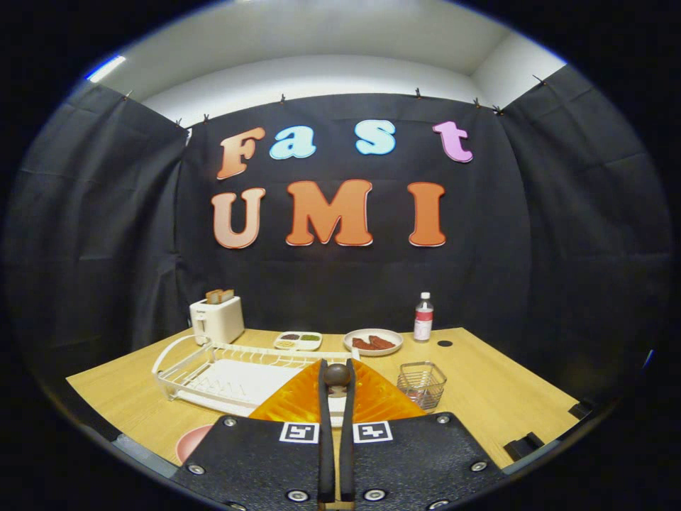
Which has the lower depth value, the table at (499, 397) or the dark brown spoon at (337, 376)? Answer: Should be the dark brown spoon.
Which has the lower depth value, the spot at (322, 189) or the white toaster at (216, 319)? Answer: Should be the white toaster at (216, 319).
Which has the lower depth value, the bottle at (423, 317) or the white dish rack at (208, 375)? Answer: Should be the white dish rack.
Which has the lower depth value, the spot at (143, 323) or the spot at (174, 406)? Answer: Should be the spot at (174, 406).
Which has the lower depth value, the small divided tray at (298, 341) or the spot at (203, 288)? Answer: Should be the small divided tray at (298, 341).
